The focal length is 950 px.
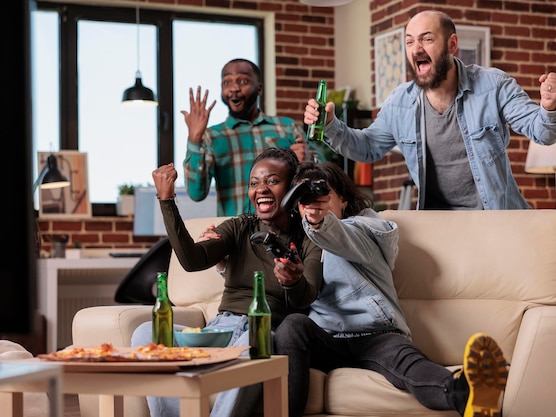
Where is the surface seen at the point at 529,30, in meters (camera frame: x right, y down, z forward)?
(1.54, -1.09, 5.84)

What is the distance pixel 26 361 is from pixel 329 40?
5028 mm

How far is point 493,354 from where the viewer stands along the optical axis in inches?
82.2

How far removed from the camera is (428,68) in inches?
128

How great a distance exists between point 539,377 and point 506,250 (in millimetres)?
567

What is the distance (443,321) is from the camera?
296 centimetres

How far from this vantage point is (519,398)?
2496 mm

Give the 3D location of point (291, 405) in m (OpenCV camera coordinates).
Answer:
(0.04, 0.51, 2.48)

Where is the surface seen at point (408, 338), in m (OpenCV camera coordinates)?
(0.38, 0.38, 2.77)

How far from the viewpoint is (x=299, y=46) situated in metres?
6.75

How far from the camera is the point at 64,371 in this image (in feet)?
6.50

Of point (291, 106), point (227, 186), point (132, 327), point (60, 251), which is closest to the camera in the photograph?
point (132, 327)

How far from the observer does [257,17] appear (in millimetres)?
6804

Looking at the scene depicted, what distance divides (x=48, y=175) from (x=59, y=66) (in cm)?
106

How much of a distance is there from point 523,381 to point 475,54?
135 inches

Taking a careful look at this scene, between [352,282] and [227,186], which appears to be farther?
[227,186]

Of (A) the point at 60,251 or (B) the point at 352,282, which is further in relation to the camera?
(A) the point at 60,251

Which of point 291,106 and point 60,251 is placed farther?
point 291,106

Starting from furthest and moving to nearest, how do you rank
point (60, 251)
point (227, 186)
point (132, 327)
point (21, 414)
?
1. point (60, 251)
2. point (227, 186)
3. point (132, 327)
4. point (21, 414)

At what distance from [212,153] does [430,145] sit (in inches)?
37.8

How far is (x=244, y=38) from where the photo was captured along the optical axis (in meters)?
6.83

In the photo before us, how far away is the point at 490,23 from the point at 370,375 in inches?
143

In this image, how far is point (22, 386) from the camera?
2.01 metres
